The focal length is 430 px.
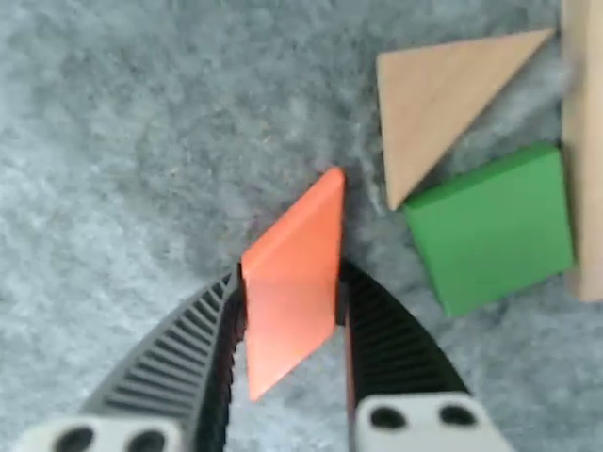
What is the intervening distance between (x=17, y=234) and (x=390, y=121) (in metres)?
0.094

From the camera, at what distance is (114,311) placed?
0.118 meters

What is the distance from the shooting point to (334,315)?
11.5 cm

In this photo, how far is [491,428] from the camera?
0.070 m

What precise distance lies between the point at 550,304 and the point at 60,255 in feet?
0.448

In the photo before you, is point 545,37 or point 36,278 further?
point 36,278

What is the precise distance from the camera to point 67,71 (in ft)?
0.300

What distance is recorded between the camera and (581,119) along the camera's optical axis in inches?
3.81

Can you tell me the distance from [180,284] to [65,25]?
67 mm

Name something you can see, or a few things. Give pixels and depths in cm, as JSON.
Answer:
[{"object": "orange parallelogram", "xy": [294, 273], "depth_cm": 10.7}, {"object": "tan triangle", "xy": [435, 89], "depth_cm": 9.0}, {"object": "green square", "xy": [492, 226], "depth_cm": 10.4}]

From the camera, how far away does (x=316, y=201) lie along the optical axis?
0.100m

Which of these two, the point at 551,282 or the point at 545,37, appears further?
the point at 551,282

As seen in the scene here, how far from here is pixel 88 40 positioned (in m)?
0.089

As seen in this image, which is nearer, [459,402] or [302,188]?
[459,402]

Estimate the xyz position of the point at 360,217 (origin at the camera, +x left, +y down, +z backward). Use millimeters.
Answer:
(-18, -1, -114)

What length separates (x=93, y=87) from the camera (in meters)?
0.093

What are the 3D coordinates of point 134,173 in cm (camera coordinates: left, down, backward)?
(3.8, -1.1, -10.2)

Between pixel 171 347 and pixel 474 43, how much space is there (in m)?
0.088
